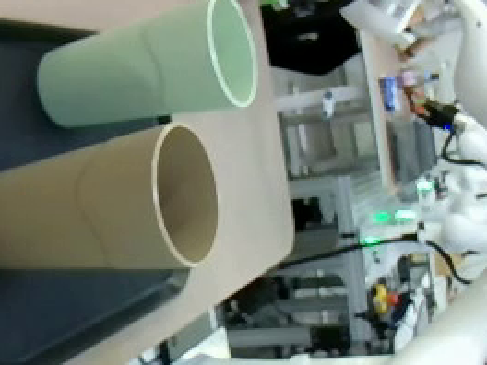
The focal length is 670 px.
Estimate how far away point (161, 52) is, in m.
0.450
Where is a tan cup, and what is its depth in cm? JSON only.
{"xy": [124, 203], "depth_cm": 36.0}
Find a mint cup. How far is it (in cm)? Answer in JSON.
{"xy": [190, 59], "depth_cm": 44.3}
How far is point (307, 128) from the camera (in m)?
2.479
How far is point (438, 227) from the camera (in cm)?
226.4
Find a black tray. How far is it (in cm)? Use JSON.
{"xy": [26, 319], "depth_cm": 49.4}
